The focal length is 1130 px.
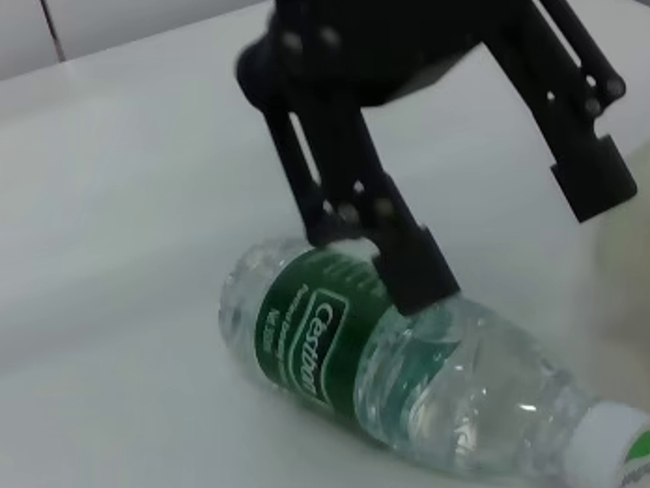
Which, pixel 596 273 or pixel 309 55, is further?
pixel 596 273

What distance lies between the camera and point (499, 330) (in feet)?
1.273

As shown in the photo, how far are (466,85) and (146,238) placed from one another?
0.733 ft

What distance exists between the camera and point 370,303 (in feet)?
1.327

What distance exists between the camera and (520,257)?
1.720ft

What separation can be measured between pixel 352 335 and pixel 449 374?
0.041 meters

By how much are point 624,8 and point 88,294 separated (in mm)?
404

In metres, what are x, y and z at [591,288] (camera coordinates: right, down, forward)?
(0.116, 0.020, 0.493)

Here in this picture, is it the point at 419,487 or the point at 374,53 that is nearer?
the point at 374,53

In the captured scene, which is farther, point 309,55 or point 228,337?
point 228,337

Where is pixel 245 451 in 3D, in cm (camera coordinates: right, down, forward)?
(-3.1, 8.1, 43.7)

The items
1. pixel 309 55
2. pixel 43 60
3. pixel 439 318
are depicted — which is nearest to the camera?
pixel 309 55

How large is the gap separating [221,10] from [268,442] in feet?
1.724

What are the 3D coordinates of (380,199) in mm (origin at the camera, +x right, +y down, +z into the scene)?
(15, -12, 302)

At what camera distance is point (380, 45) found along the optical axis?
0.302 metres

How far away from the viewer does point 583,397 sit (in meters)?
0.369

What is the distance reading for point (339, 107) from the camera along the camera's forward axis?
0.306 metres

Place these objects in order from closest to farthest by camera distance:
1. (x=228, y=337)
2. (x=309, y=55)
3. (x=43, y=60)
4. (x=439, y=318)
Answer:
(x=309, y=55), (x=439, y=318), (x=228, y=337), (x=43, y=60)

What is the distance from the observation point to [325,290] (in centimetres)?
41.6

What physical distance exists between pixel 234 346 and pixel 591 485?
6.37 inches

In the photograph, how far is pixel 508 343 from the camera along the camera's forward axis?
0.384m

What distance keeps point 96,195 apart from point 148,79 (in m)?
0.163

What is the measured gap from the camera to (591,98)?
32.8cm
